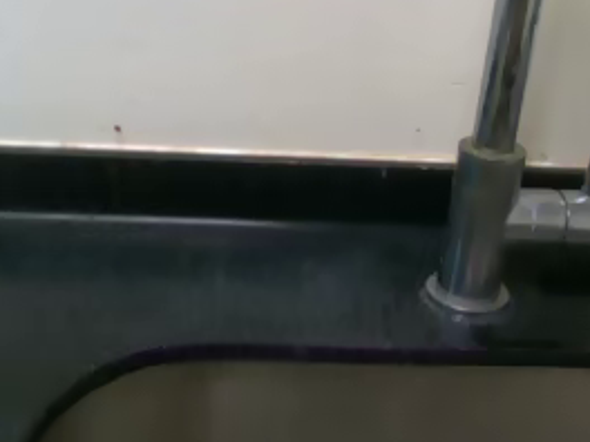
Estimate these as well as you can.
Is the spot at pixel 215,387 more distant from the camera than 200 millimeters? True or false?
True
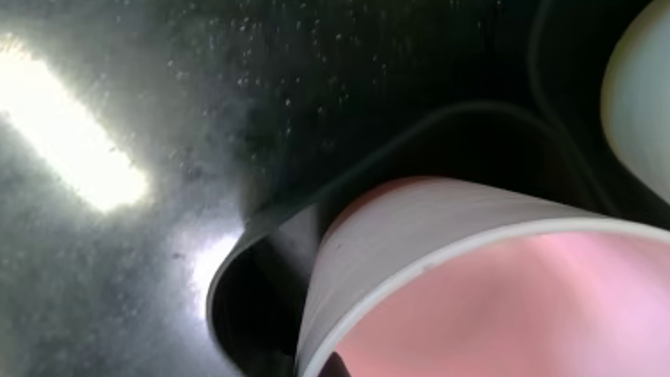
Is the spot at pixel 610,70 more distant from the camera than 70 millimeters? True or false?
True
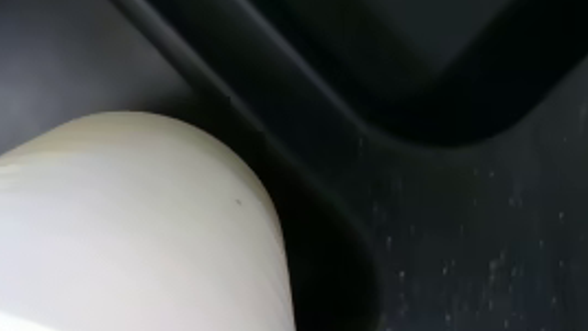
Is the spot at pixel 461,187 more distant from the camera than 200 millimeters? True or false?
False
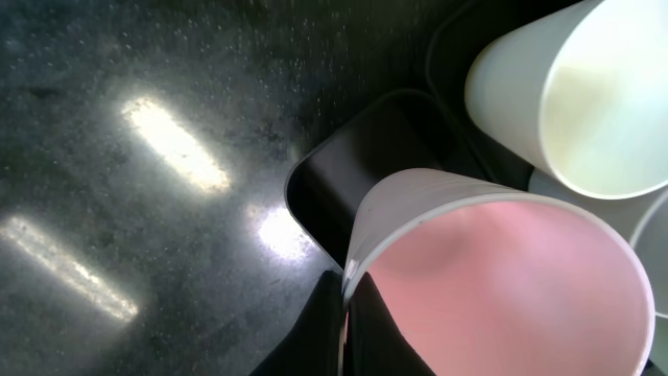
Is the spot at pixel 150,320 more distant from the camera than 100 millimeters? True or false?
True
